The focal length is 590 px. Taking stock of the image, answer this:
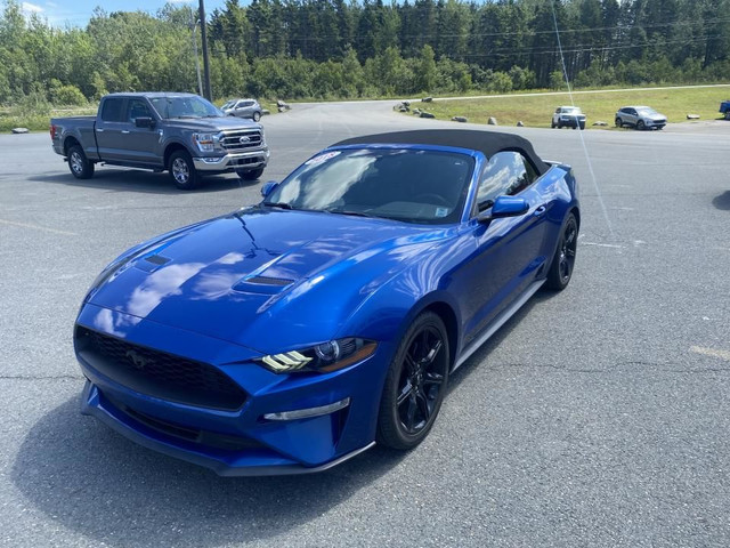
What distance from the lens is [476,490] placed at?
9.16 feet

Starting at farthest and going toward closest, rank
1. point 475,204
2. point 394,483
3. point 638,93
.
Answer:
point 638,93 → point 475,204 → point 394,483

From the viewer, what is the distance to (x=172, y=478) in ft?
9.43

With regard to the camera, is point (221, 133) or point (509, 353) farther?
point (221, 133)

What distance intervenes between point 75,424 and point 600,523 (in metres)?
2.82

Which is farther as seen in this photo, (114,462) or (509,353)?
(509,353)

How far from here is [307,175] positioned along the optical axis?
455 centimetres

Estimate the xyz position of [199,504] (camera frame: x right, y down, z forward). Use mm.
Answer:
(-763, 1057, 2693)

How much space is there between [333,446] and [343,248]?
1.12 m

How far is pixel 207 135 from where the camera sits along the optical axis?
11805mm

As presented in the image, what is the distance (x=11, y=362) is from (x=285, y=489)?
257cm

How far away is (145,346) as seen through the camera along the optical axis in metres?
2.61

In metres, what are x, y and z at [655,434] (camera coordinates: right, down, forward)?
(1.62, 0.89, 3.27)

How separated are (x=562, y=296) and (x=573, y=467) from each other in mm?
2816

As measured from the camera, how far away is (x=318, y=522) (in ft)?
8.48

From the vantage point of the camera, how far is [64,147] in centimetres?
1412

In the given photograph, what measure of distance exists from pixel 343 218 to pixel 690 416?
2.41 meters

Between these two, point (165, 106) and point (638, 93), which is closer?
point (165, 106)

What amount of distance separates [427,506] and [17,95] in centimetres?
6999

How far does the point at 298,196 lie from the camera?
4.33 m

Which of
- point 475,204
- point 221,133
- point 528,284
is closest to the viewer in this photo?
point 475,204

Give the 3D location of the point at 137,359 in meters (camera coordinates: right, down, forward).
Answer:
(-1.05, 0.39, 2.71)

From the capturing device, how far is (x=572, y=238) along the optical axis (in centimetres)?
576
